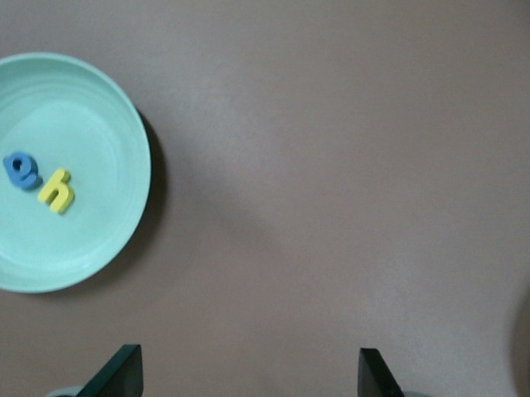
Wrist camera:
Input: Picture-wise, is the small blue toy letter at pixel (21,166) up or down from the mint-green plate at pixel (48,106)?
Output: Down.
Input: The small blue toy letter at pixel (21,166) to the left of the fingertips?
Output: Yes.
Input: Right or left — which way should the gripper go to back away from the mint-green plate at pixel (48,106)?
Output: Right.
Input: Advancing 9.5 centimeters: do the gripper fingertips stop short of the mint-green plate at pixel (48,106)?
Output: Yes.
